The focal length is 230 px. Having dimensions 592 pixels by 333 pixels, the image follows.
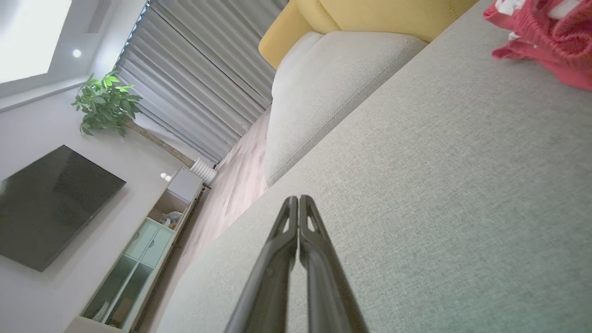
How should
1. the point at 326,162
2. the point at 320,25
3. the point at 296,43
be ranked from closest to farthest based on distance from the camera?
the point at 326,162 → the point at 320,25 → the point at 296,43

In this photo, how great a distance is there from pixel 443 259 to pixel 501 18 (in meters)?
0.24

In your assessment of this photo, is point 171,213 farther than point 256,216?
Yes

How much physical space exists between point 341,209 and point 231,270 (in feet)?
0.78

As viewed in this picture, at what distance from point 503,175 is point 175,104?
4.20m

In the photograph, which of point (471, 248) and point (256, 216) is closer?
point (471, 248)

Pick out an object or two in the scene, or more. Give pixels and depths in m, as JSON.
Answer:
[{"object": "television", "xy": [51, 204], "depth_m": 1.944}, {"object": "cabinet", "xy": [139, 250], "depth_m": 2.013}, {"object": "plant", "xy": [107, 101], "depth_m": 2.741}]

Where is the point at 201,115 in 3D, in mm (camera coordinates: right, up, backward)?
(-1541, 1135, -3698)

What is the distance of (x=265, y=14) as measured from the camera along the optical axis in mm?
3023

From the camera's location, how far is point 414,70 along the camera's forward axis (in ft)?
1.11

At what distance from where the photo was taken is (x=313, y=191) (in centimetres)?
33.0

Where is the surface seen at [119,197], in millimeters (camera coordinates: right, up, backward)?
(-1995, -136, -2523)

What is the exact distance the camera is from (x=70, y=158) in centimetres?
229.9

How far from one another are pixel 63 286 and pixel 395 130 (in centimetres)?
261.5

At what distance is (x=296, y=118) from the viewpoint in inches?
27.69

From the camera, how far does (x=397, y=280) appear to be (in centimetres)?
17.5

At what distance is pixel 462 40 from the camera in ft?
0.95

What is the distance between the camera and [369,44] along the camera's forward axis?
2.051ft
